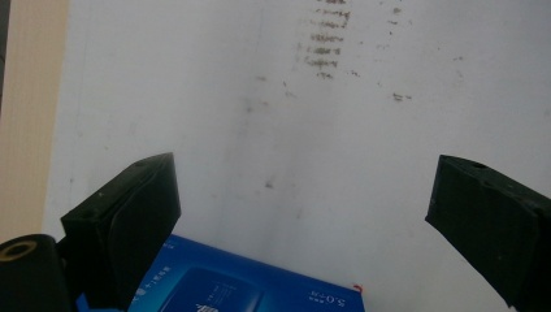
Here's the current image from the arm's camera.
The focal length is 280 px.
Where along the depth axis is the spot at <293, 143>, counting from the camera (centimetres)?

27 cm

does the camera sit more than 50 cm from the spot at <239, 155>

no

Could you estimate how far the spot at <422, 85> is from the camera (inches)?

10 in

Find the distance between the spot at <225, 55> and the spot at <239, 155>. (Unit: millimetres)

97 mm

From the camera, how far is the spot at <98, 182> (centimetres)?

30 cm

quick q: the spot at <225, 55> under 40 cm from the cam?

yes

